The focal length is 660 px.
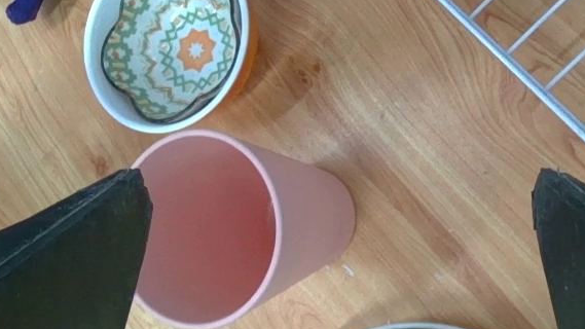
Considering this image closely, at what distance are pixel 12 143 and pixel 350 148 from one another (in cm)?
27.6

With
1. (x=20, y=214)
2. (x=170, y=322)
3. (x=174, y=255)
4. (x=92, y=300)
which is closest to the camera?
(x=92, y=300)

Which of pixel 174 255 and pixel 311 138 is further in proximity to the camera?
pixel 311 138

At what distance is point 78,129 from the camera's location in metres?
0.496

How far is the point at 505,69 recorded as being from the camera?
1.197 ft

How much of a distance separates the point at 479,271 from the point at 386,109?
10.8 cm

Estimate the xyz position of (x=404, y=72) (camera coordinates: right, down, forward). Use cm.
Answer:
(6.8, -5.5, 39.1)

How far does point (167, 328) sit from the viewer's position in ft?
1.496

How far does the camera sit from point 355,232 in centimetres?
40.1

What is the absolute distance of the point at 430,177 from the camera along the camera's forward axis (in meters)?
0.382

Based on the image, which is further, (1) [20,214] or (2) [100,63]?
(1) [20,214]

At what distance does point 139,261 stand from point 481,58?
276mm

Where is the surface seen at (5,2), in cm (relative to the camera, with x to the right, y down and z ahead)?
(-22.7, -13.0, 53.4)

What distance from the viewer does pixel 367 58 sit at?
40.2cm

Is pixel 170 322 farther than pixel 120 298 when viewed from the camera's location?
Yes

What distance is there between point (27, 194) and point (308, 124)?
23.5 centimetres

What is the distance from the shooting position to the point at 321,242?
0.340m

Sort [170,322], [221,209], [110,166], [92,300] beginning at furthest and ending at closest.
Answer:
[110,166], [221,209], [170,322], [92,300]

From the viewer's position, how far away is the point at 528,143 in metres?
0.359

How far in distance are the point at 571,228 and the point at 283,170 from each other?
0.646 ft

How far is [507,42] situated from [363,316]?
180 millimetres

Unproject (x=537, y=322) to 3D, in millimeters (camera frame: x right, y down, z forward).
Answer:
(132, 85, 355)

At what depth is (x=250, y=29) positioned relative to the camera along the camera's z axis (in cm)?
38.1
